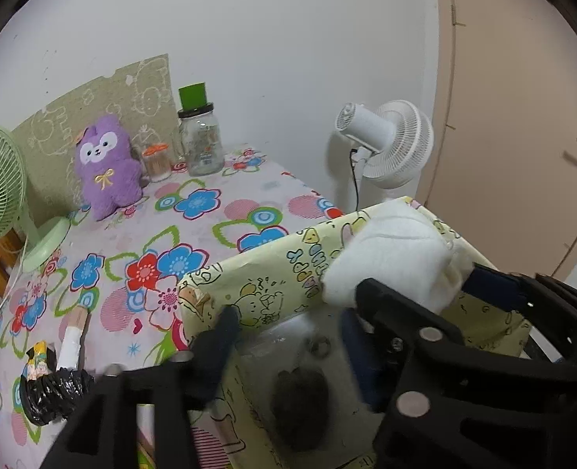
The depth at pixel 115,241 is 321 mm.
The z-distance from the camera to pixel 345,79 is 642 mm.
The image puts pixel 361,317 at a depth of 98 mm.
The z-distance from the camera to pixel 364,240 is 128 mm.
distance from pixel 345,79 to pixel 115,241 is roughly 759 mm
Of pixel 360,69 and pixel 491,200, the camera is farther from pixel 491,200.
Pixel 101,257 lies at roughly 294 mm from the camera.
Straight-line distance, pixel 101,257 to pixel 364,240: 374 mm.
